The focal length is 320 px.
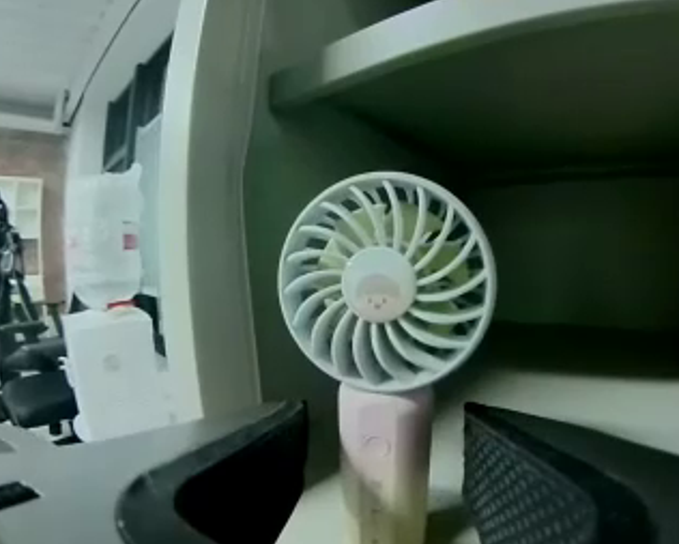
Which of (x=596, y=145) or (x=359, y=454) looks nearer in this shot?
(x=359, y=454)

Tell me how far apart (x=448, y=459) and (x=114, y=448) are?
0.159m

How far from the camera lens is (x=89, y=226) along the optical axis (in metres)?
0.965

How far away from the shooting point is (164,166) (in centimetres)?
11.9

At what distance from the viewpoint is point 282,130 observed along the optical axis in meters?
0.171

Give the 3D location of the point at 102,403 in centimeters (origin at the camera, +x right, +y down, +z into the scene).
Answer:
(-81.2, 45.4, 97.4)

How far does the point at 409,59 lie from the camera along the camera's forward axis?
0.113 m

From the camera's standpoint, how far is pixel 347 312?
89mm

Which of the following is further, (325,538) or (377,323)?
(325,538)

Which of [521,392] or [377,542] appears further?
[521,392]

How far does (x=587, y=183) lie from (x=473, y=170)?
15.2 centimetres

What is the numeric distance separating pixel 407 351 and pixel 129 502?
0.067 meters

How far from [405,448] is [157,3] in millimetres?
2780

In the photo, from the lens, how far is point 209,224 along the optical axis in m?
0.114

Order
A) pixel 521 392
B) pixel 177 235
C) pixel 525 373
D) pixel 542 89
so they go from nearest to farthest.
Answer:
pixel 177 235
pixel 542 89
pixel 521 392
pixel 525 373

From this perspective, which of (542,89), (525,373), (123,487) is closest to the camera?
(123,487)

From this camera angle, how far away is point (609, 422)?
0.157 meters

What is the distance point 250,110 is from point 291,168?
0.192 ft

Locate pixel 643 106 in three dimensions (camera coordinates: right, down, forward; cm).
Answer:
(19.2, -10.3, 13.8)

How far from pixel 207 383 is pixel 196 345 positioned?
0.015 m

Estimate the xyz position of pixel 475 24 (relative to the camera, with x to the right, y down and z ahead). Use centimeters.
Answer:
(4.7, -8.9, 9.1)

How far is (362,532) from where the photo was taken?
0.094 m

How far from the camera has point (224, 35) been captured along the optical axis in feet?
0.352
